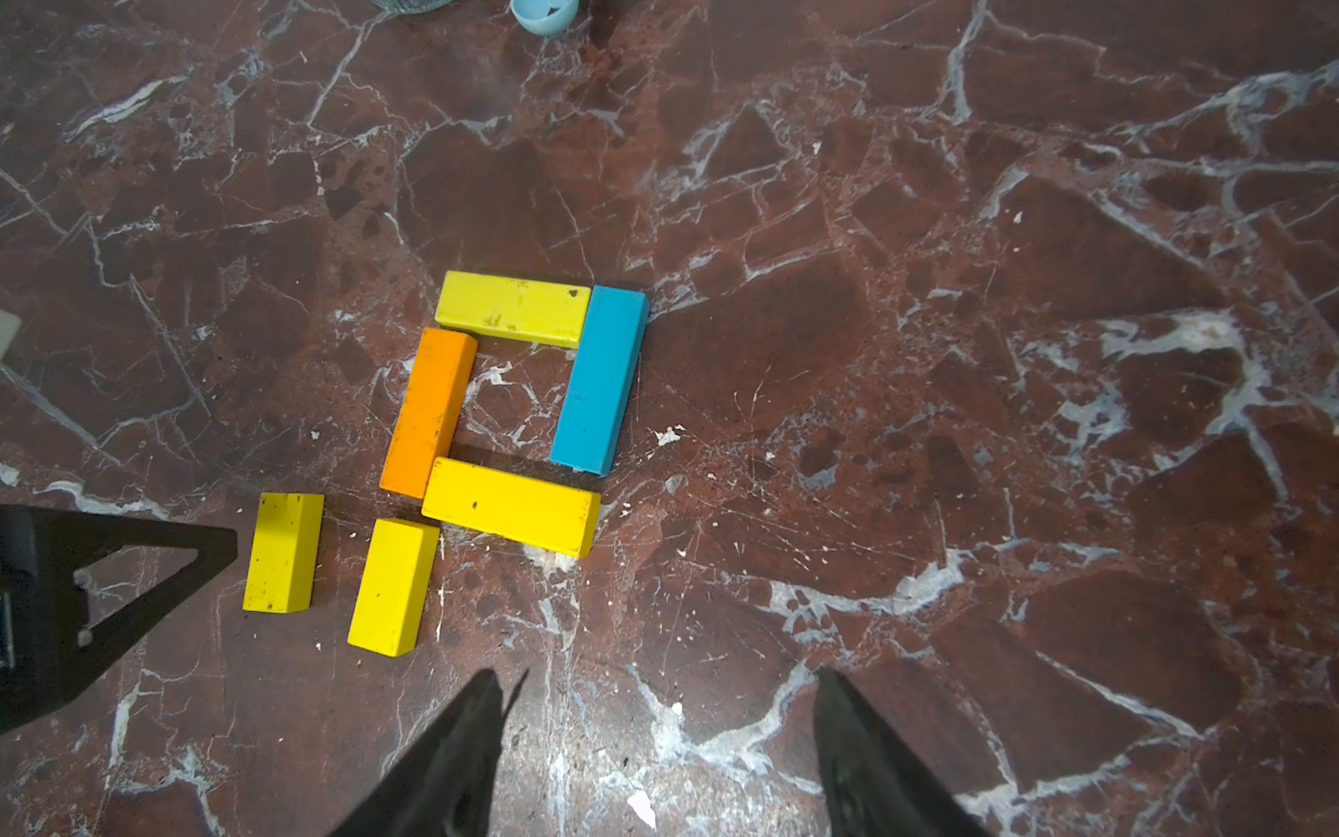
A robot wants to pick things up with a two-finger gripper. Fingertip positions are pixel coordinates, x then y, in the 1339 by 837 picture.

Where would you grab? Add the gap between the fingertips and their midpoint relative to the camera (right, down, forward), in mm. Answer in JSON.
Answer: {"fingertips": [[477, 550], [504, 449]], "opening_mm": 52, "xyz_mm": [-87, 40, 254]}

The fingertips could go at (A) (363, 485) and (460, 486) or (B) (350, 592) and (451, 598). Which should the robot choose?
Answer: B

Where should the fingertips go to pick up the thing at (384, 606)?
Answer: [[363, 554], [448, 593]]

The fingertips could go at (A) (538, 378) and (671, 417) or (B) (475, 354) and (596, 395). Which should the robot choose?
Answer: A

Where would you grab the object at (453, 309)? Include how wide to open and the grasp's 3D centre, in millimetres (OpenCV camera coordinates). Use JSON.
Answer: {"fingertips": [[532, 365], [556, 272]], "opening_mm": 52, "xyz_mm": [-61, -54, 267]}

